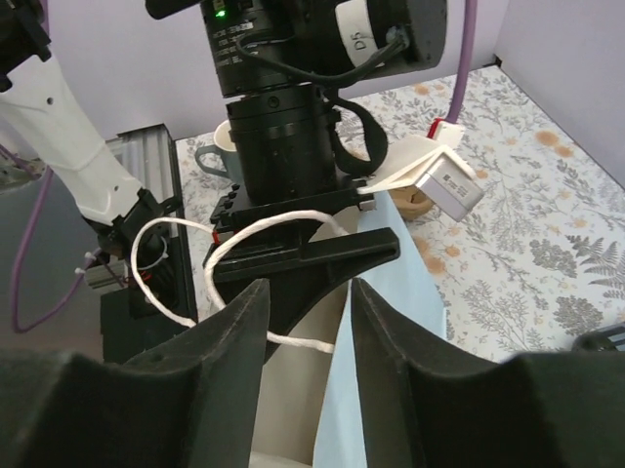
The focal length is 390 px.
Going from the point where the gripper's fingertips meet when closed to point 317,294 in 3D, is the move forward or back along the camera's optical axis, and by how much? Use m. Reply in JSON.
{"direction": "forward", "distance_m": 0.062}

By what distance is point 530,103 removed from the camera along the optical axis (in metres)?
0.76

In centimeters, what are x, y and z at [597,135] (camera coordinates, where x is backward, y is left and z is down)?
(-66.7, -50.0, -18.2)

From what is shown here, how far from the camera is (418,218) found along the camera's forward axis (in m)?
0.61

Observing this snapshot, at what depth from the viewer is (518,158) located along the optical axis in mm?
675

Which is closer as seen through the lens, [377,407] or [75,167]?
[377,407]

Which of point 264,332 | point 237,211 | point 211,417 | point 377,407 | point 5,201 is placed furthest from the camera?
point 5,201

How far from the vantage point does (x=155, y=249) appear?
0.56 meters

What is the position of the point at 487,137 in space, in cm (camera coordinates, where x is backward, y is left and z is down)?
(-70.8, -32.5, -18.7)

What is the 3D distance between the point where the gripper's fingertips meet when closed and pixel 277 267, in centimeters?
4.8

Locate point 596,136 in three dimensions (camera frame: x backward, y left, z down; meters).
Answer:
(-0.670, -0.500, -0.179)

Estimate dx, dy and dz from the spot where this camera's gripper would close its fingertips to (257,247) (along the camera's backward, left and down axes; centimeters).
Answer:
(-5.2, 2.8, -1.4)

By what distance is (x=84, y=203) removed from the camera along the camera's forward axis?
17.73 inches

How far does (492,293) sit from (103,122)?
751 mm

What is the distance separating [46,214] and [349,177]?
2.179ft

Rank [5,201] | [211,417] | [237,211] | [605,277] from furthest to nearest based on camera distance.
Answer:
[5,201] → [605,277] → [237,211] → [211,417]

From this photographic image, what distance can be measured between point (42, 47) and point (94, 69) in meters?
0.37

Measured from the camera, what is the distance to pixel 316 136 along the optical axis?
0.21 metres

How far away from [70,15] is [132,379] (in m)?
0.73

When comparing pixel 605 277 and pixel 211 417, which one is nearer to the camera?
pixel 211 417

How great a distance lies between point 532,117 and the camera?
733mm

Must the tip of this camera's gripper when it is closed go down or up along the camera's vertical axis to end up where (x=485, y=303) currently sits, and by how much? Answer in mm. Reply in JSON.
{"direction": "down", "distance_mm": 71}

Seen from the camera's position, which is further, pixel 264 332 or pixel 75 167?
pixel 75 167

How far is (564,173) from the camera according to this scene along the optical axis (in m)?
0.65

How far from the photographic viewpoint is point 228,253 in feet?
0.66

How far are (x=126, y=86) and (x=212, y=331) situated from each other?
0.74 metres

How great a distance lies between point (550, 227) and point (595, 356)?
654 millimetres
